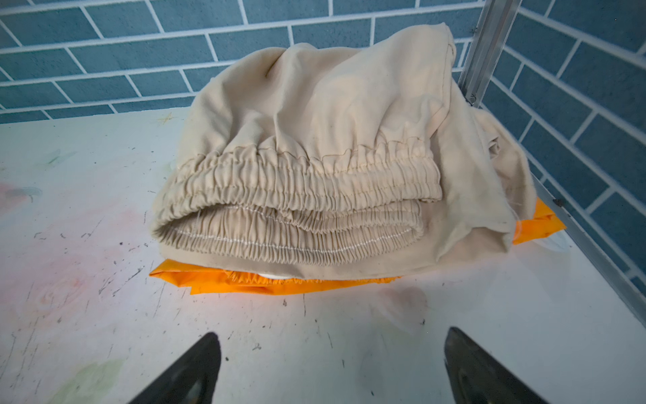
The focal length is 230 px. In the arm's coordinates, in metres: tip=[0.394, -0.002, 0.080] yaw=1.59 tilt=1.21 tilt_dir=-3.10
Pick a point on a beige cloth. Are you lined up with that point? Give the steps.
Beige cloth: at (321, 138)
Spot straight below the gripper: (332, 371)
Error right in the picture ≈ -0.001 m
Error up in the picture ≈ 0.111 m
Picture right, in the arm's axes = (cos(yaw), sin(yaw)) = (cos(1.59), sin(1.59)) = (-0.019, 1.000)
Picture up, in the arm's axes = (-sin(yaw), cos(yaw)) = (-1.000, -0.019)
Move = error right × picture right + error up × picture up = -0.001 × (-0.019, 1.000) + 0.111 × (-1.000, -0.019) = (-0.111, -0.003) m
Goal = tip + move = (0.394, -0.002) + (-0.111, -0.003) = (0.283, -0.005) m
Distance to move = √((-0.111)² + (-0.003)²) = 0.111 m
Lined up (within 0.02 m)? 0.111 ≥ 0.02, so no
